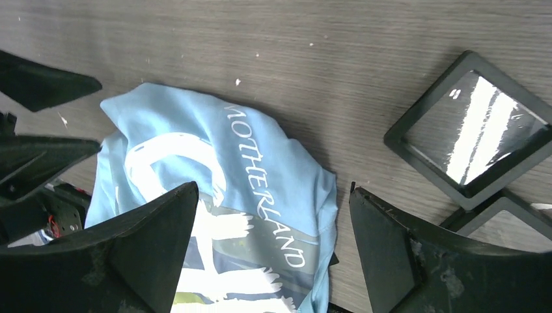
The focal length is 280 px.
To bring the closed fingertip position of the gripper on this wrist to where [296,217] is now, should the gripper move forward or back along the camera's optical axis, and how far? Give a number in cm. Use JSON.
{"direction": "forward", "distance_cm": 7.0}

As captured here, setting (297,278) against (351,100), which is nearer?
(351,100)

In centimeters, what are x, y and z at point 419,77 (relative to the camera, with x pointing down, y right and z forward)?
(-5.2, 9.1, 18.0)

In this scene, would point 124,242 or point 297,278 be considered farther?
point 297,278

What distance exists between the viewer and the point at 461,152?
180 millimetres

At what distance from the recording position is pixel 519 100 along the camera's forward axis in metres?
0.152

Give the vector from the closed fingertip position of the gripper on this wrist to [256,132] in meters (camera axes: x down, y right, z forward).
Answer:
(-0.037, -0.013, 0.073)

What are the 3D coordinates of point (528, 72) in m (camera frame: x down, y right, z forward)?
(-0.048, 0.141, 0.157)

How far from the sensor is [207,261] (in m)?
0.226

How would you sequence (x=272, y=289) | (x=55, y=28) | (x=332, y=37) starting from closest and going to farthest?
(x=332, y=37) → (x=272, y=289) → (x=55, y=28)

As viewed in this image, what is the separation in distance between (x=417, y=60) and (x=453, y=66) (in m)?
0.024

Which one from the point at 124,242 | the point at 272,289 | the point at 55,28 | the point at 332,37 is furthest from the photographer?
the point at 55,28

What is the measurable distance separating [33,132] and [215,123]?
1.164 ft

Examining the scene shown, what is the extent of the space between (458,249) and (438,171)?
14.2 centimetres

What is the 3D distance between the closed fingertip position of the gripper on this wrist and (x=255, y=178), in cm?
7.3

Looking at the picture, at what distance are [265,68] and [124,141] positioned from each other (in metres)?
0.163

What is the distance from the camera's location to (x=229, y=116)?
0.739 ft

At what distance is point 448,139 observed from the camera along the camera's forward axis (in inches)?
7.12

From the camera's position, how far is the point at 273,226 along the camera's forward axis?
0.744ft

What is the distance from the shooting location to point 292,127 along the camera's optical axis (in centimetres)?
23.0

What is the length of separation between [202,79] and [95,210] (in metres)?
0.256

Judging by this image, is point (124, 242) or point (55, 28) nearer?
point (124, 242)

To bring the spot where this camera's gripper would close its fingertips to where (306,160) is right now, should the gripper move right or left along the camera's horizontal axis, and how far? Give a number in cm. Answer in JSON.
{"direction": "right", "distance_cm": 2.4}

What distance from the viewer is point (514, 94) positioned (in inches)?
5.99

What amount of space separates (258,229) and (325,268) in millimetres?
72

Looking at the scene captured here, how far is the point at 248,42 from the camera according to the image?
222 millimetres

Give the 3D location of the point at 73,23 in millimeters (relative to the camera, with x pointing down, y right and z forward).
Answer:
(-144, -219, 299)
